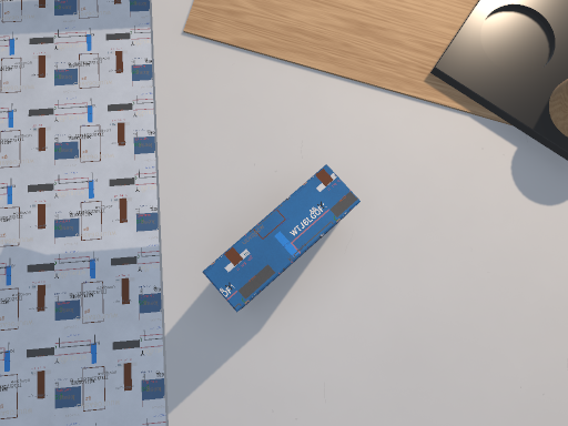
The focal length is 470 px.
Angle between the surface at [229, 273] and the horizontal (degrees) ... 0
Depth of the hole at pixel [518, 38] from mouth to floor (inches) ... 0.2
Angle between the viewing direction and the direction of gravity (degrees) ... 10
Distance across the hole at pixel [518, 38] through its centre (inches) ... 2.2
